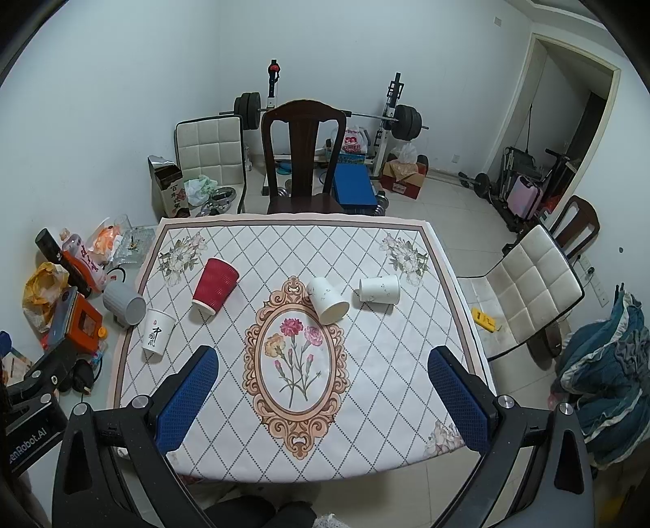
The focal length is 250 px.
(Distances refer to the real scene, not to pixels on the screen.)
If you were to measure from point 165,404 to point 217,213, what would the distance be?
3.956 feet

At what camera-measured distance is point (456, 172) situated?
97.21 inches

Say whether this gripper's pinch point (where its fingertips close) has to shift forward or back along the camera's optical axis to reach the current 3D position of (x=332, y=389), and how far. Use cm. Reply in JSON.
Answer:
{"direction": "forward", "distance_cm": 32.0}

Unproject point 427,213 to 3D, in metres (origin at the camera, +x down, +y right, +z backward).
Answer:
(-0.548, 0.919, -2.023)

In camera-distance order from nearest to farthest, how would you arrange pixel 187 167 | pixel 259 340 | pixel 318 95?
pixel 259 340, pixel 187 167, pixel 318 95

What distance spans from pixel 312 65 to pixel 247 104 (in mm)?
659

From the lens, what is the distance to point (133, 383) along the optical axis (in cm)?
38.8

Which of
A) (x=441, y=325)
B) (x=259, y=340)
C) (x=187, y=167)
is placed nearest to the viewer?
(x=259, y=340)

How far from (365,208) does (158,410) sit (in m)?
1.729

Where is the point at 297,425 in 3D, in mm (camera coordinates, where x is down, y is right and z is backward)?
(274, -47, -399)

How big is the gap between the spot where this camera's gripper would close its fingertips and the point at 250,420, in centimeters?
37.6

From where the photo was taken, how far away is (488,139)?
6.793ft

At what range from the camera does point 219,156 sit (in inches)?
46.82

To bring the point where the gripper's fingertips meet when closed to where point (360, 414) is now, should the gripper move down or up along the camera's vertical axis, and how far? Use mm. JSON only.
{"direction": "down", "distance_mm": 227}

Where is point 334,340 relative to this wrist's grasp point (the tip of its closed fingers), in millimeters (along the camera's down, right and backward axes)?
(98, 24, -383)

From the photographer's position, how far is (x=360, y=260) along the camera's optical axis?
0.652 meters

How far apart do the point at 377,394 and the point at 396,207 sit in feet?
5.997

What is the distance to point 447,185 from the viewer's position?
2.444 meters

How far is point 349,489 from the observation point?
0.785 metres

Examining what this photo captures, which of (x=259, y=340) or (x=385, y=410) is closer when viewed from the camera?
(x=385, y=410)

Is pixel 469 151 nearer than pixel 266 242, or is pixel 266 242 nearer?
pixel 266 242

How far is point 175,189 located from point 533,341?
7.702 feet

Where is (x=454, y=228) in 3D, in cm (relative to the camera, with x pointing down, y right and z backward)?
(-41.1, 115.4, -195.4)

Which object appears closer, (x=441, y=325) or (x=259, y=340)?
(x=259, y=340)

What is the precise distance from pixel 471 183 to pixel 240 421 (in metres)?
3.177

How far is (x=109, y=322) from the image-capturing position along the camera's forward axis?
45.9 cm

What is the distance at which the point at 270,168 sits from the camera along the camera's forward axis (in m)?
1.162
